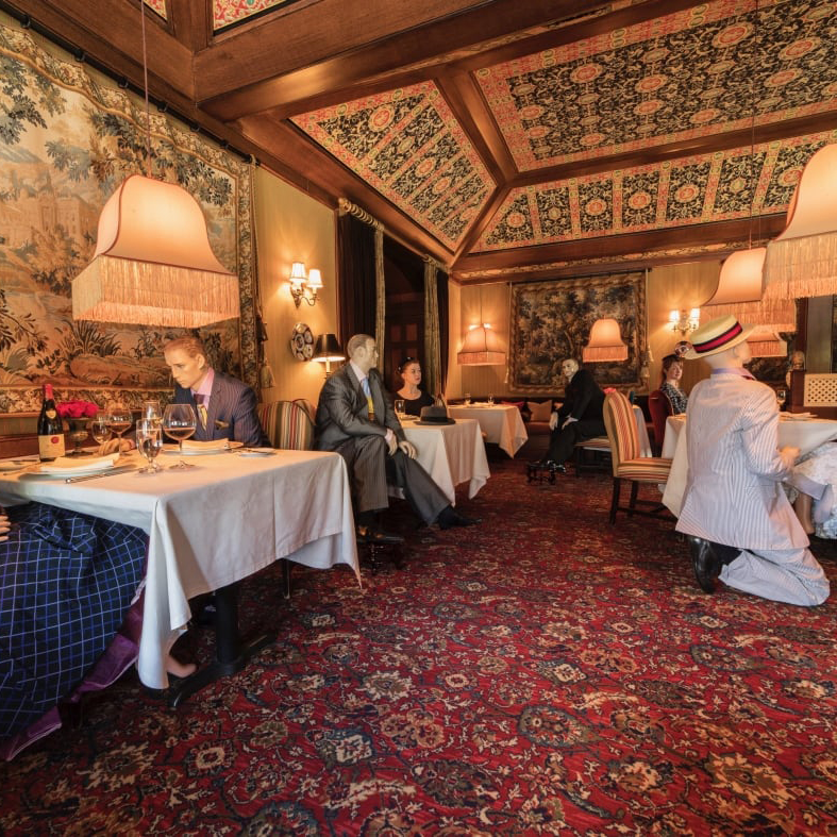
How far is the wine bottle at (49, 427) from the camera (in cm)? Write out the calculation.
Opposite edges: (46, 383), (52, 461)
True size: about 33.2 cm
Apparent size = sqrt((52 - 46)^2 + (461 - 383)^2) = 78 px
Focal length: about 470 px
Depth = focal length * true size / apparent size = 470 * 33.2 / 78 = 200.1 cm
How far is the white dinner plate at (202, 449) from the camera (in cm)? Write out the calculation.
Opposite edges: (162, 448), (241, 447)
True size: about 37.1 cm
Apparent size = sqrt((241 - 162)^2 + (448 - 447)^2) = 79 px
Depth = focal length * true size / apparent size = 470 * 37.1 / 79 = 220.7 cm
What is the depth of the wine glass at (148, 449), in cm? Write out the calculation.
Opposite edges: (148, 418), (148, 473)
True size: about 20.2 cm
Apparent size = 473 - 418 = 55 px
Depth = focal length * true size / apparent size = 470 * 20.2 / 55 = 172.6 cm
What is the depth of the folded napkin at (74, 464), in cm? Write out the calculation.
Opposite edges: (38, 468), (116, 462)
True size: about 30.2 cm
Apparent size = sqrt((116 - 38)^2 + (468 - 462)^2) = 78 px
Depth = focal length * true size / apparent size = 470 * 30.2 / 78 = 182.0 cm
